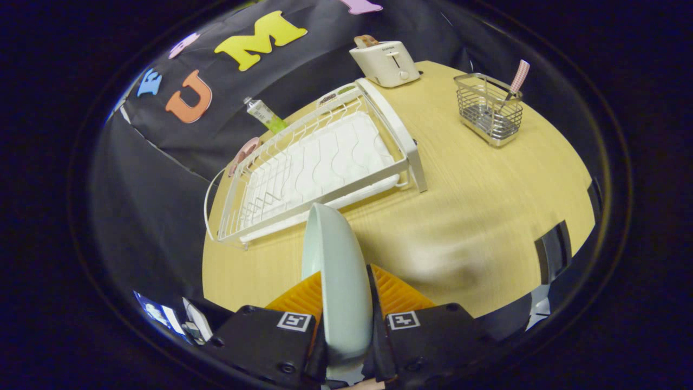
[request] Camera-to-pixel (317, 163) range? (Unit: centimetres) Return JSON.
[reply] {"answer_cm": 33.5}
[request] Along the viewing direction, how far away is pixel (472, 194)? (Unit: centimetres) Return JSON.
[reply] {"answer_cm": 18.0}
[request] What depth does the camera see pixel (281, 250) at? (Unit: centimetres) Return JSON.
[reply] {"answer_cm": 28.4}
[request] Report the point-to-point distance between pixel (372, 215) and pixel (281, 250). (Unit: centimetres) Return JSON.
[reply] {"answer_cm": 18.0}
